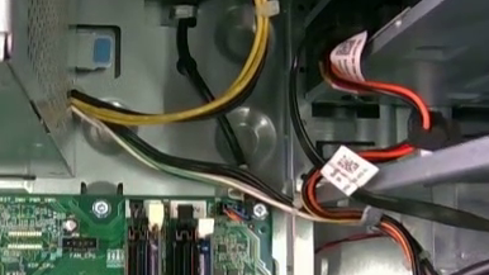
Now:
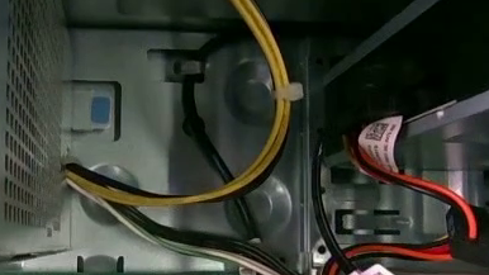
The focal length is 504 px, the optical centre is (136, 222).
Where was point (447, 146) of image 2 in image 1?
[411, 66]
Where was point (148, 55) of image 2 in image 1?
[145, 2]
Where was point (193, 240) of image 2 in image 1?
[186, 165]
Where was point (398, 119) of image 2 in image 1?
[363, 35]
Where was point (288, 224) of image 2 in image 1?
[273, 154]
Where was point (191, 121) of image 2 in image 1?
[185, 61]
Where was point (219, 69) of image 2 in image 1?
[210, 16]
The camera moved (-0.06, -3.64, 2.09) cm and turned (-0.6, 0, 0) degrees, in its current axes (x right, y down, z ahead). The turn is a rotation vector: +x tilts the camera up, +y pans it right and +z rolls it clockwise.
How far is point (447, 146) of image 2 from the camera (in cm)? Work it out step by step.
Same point in image 1: (411, 66)
Lens distortion: small
Without the rotation = (411, 66) rotated by (0.6, 0, 0) degrees = (412, 60)
Parallax in y = 60 − 146 = -86 px
Pixels from centre = 60 − 222 = -162 px
Depth = (focal length × move down − pixels from centre × move ahead) / parallax = (504 × (-3.64) − (-162) × 2.09) / (-86) = (-1834.56 − (-338.58)) / (-86) = -1495.98 / (-86) = 17.4 cm
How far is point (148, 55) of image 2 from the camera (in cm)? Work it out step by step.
Same point in image 1: (145, 2)
Lens distortion: small
Without the rotation = (145, 2) rotated by (0.6, 0, 0) degrees = (145, -4)
Parallax in y = -4 − 55 = -59 px
Pixels from centre = -4 − 222 = -226 px
Depth = (focal length × move down − pixels from centre × move ahead) / parallax = (504 × (-3.64) − (-226) × 2.09) / (-59) = (-1834.56 − (-472.34)) / (-59) = -1362.22 / (-59) = 23.1 cm
